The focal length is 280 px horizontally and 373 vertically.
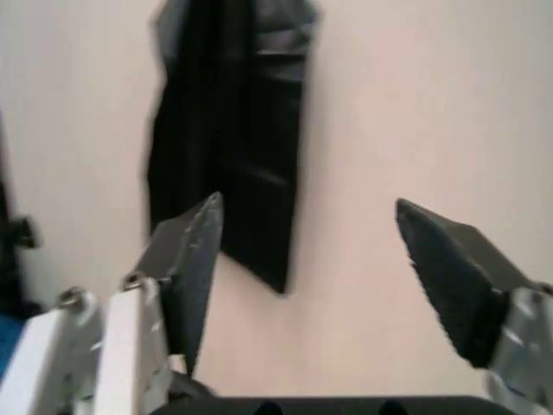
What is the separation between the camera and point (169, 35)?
1.146ft

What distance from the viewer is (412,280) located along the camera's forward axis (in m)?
0.403
